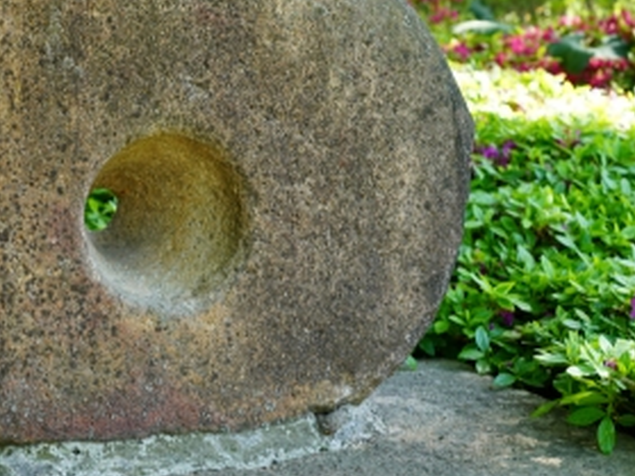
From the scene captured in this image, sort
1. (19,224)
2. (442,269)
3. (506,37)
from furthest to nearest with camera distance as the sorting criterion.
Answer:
1. (506,37)
2. (442,269)
3. (19,224)

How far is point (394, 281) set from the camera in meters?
3.31

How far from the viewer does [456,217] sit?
3371mm

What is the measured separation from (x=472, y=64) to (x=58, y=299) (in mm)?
4822

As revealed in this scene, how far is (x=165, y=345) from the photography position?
3.06 meters

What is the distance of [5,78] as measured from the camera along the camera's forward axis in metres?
2.79

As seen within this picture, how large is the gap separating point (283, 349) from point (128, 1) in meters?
0.78

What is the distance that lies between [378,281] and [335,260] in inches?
4.6

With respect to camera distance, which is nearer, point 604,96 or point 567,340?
point 567,340

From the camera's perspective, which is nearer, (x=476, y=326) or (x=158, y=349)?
(x=158, y=349)

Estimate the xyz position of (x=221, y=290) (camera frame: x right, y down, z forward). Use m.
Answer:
(-0.19, 0.10, 3.12)

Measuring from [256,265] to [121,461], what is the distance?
47cm

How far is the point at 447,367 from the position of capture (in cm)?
398

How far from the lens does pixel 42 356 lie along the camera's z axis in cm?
293

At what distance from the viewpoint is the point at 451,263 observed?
3411 mm

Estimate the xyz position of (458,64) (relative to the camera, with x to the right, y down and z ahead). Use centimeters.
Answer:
(66, -81, 756)

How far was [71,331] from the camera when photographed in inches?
116

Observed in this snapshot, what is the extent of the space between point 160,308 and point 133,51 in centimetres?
51

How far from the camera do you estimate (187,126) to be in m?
2.99

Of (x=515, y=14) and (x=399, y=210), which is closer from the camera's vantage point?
(x=399, y=210)

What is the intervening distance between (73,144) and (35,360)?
41cm

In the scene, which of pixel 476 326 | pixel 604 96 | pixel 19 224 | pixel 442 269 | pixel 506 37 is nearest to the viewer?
pixel 19 224

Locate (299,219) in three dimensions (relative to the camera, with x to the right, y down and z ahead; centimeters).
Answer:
(-4, -4, 317)
